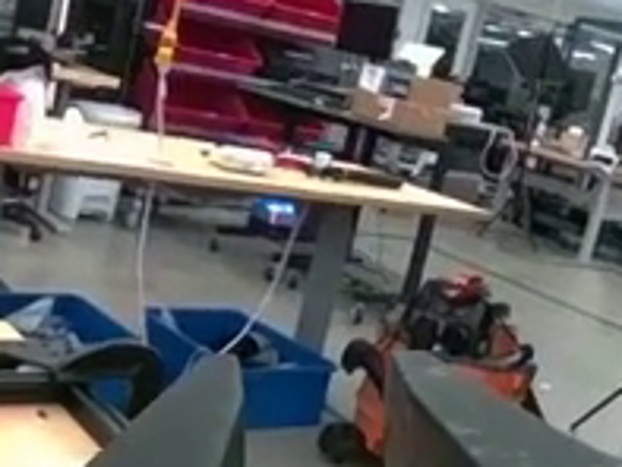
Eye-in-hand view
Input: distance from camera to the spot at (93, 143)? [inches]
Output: Around 107.6 inches.
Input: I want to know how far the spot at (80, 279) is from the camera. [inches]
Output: Around 142.6 inches.
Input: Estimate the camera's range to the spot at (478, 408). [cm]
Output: Around 9.1 centimetres.
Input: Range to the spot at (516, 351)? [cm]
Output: Around 291.7 centimetres.
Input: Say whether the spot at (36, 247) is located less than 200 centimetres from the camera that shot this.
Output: Nope.
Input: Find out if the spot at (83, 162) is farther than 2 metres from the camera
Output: Yep.
